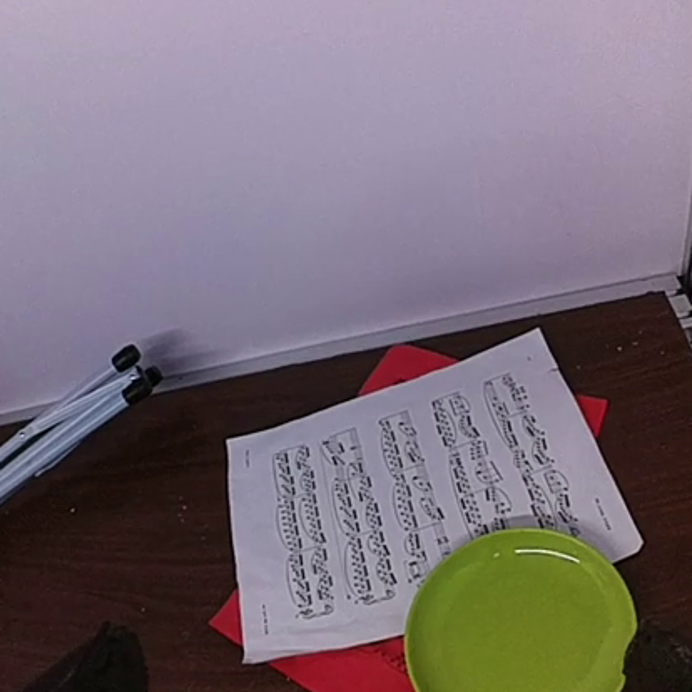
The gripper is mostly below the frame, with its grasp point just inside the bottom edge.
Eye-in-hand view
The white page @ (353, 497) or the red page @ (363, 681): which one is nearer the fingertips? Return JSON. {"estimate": "red page"}
